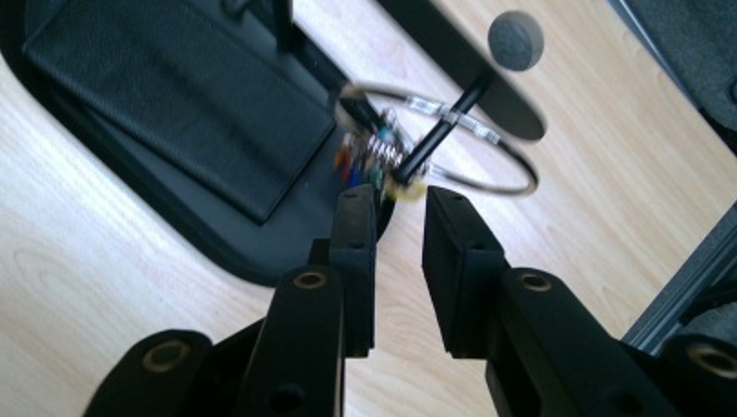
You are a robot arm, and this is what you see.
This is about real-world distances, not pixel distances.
Straight-line distance, the point at [406, 230] to the point at [559, 150]: 15 cm.
The point at [581, 148] sits 34 cm from the camera.
Of the point at [452, 8] and the point at [463, 215], the one nearer the lens is the point at [463, 215].
The point at [406, 230] is at a depth of 31 cm.
The point at [452, 8] lies at a distance from the point at [463, 215] of about 28 cm.
The Euclidean distance from the point at [639, 135] to the point at [581, 148] measures 6 cm.
Measured from the camera, the point at [404, 339] is 32 cm away.
